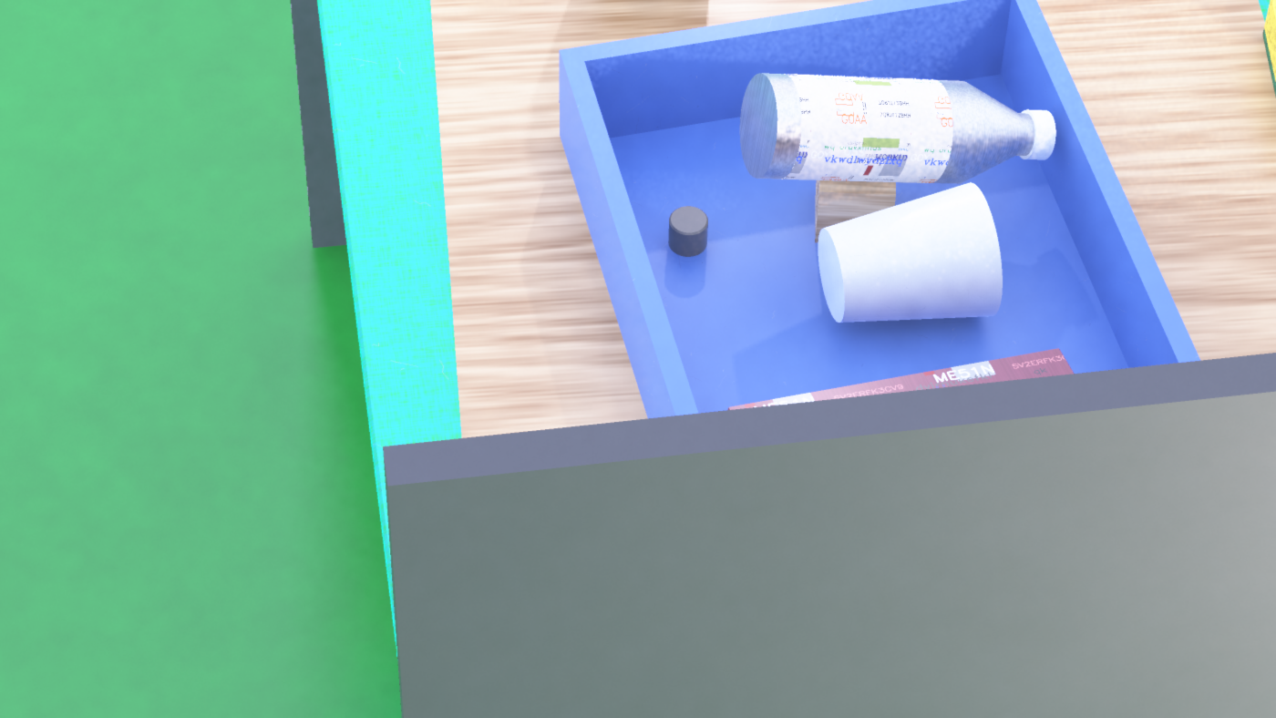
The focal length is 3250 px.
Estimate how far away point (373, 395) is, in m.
1.911
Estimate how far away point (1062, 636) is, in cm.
143.5
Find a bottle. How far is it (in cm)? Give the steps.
Pixel: (882, 129)
Opposite edges: (740, 125), (1055, 135)
Size in the image = sqrt((1055 - 740)**2 + (135 - 125)**2) = 315 px
True size ~ 19.4 cm
Depth = focal length * true size / size in the image = 3250 * 19.4 / 315 = 200.2 cm
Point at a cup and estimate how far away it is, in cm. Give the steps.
Pixel: (914, 261)
Opposite edges: (818, 263), (999, 248)
Size in the image = sqrt((999 - 818)**2 + (263 - 248)**2) = 182 px
True size ~ 10.8 cm
Depth = focal length * true size / size in the image = 3250 * 10.8 / 182 = 192.9 cm
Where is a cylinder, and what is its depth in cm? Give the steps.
Pixel: (688, 230)
Opposite edges: (688, 206), (688, 256)
Size in the image = 256 - 206 = 50 px
True size ~ 3.0 cm
Depth = focal length * true size / size in the image = 3250 * 3.0 / 50 = 195.0 cm
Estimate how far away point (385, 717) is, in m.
2.680
